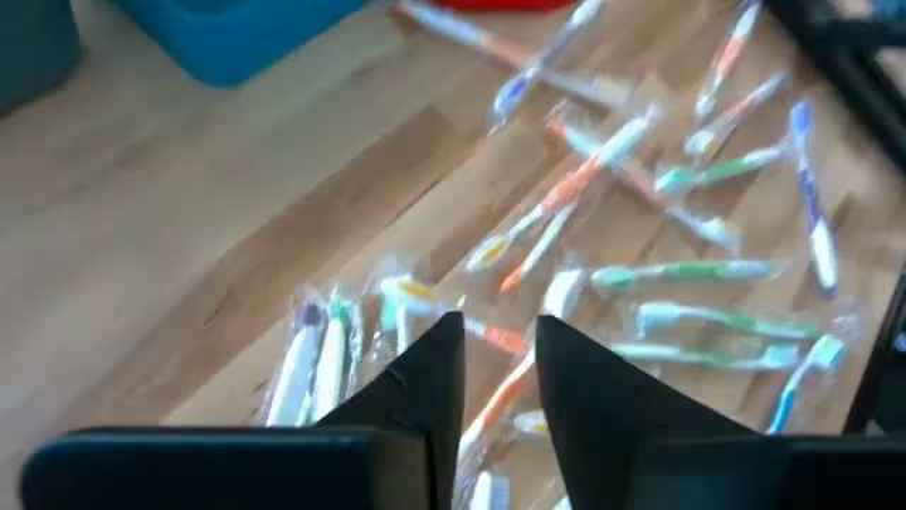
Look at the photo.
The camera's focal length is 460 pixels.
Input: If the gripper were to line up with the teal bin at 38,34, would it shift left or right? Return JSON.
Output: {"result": "left"}
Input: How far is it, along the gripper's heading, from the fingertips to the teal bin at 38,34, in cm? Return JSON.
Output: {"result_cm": 11.4}
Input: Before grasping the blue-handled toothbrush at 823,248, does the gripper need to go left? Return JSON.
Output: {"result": false}
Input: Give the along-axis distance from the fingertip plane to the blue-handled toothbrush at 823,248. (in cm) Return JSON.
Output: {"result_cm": 29.0}
